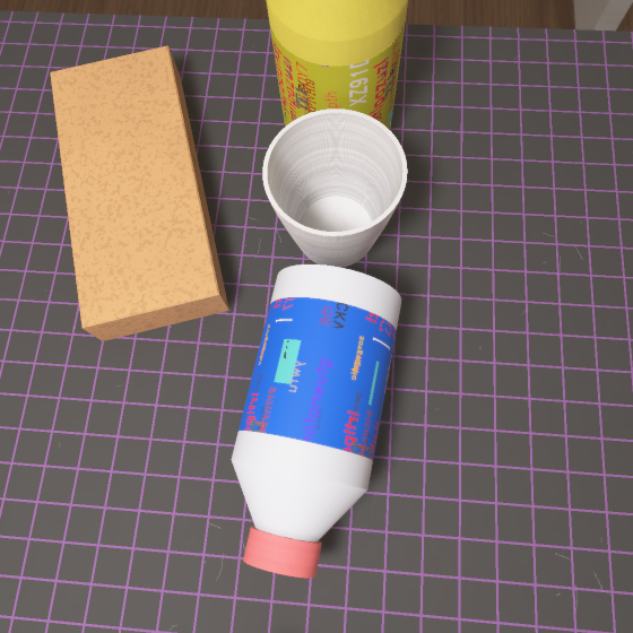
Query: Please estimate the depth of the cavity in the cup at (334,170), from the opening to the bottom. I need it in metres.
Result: 0.058 meters
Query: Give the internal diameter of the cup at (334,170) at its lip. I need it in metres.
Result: 0.059 meters
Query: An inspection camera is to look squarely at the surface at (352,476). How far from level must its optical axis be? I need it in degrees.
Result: 41 deg
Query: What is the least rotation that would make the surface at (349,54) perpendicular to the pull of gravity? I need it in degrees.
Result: 90 deg
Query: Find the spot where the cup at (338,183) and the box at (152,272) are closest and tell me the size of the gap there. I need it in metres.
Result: 0.038 meters
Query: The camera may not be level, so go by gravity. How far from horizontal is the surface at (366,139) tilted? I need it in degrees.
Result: 82 deg
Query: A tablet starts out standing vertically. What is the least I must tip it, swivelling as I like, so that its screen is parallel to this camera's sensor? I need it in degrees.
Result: 73 deg
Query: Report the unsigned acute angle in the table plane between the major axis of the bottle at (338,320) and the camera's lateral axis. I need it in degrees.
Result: 78 deg
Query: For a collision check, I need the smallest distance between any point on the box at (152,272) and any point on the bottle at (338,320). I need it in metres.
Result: 0.026 meters
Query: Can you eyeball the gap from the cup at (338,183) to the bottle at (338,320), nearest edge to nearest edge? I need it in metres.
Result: 0.012 meters
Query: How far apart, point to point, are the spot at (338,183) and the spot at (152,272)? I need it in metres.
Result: 0.106 meters
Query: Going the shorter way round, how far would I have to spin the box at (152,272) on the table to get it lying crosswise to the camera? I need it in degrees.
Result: 76 deg
